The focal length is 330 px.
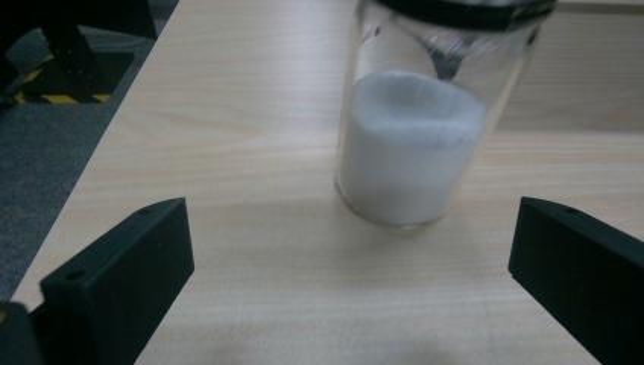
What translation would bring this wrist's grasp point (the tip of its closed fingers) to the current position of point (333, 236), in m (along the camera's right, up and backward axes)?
(-0.003, -0.026, -0.091)

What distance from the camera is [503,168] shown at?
24.8cm

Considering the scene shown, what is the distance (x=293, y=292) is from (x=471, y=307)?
0.318 ft

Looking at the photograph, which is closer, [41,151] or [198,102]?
[198,102]

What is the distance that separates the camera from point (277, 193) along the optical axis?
0.225 m

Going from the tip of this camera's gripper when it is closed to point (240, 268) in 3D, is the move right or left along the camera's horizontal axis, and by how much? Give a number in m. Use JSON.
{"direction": "left", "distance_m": 0.056}

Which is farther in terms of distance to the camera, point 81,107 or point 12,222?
point 81,107

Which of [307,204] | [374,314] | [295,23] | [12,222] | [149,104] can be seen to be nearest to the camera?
[374,314]

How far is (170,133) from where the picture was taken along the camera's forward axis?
0.853 ft

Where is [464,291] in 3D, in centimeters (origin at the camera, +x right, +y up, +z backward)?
(8.0, -6.1, -18.5)

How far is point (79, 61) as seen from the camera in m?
1.242

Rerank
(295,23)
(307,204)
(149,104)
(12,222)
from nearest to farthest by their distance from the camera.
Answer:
(307,204), (149,104), (295,23), (12,222)

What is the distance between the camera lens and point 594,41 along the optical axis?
394 millimetres

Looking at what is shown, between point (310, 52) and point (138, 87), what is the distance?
17.3cm

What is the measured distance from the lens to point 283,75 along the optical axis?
1.060ft

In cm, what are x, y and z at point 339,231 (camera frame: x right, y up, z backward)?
(1.1, -3.1, -20.7)

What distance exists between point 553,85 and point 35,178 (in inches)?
49.54

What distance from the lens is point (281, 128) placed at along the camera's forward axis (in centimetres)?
27.0

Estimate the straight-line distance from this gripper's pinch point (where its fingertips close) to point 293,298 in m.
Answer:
0.088

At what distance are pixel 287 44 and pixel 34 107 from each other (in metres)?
1.290

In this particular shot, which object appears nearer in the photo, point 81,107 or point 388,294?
point 388,294

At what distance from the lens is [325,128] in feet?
0.895

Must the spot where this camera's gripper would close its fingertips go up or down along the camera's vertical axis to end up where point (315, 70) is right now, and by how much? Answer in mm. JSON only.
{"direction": "up", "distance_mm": 120}

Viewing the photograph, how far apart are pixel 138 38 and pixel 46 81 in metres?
0.433

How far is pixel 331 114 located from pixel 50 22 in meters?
1.376

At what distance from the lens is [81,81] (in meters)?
1.252

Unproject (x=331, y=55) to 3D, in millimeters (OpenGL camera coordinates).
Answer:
(10, 136, -353)
